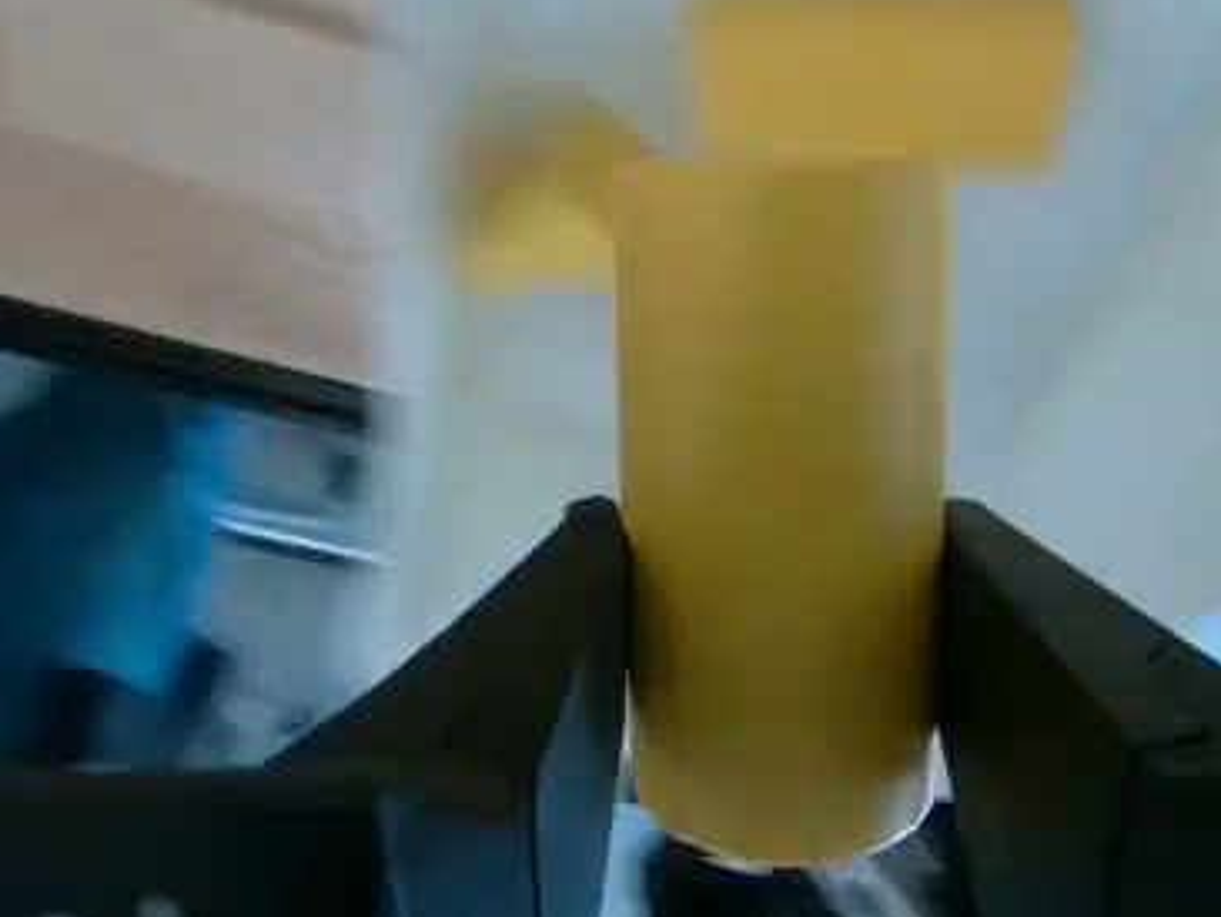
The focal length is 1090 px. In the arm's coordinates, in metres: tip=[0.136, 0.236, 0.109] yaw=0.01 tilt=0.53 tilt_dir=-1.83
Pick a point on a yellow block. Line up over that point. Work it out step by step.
Yellow block: pixel (781, 430)
Where the gripper would land: (753, 555)
Offset right in the picture ~ 0.001 m
Offset up in the picture ~ 0.025 m
Picture right, in the arm's axes = (cos(yaw), sin(yaw)) = (cos(0.01), sin(0.01)) = (1.000, 0.010)
Picture up, in the arm's axes = (-sin(yaw), cos(yaw)) = (-0.010, 1.000)
Move = offset right * picture right + offset up * picture up = 0.001 * (1.000, 0.010) + 0.025 * (-0.010, 1.000) = (0.001, 0.025) m
New position = tip + move = (0.136, 0.236) + (0.001, 0.025) = (0.137, 0.261) m
Distance to move = sqrt(0.001**2 + 0.025**2) = 0.025 m
Lined up before the move (within 0.02 m)? 0.025 >= 0.02, so no
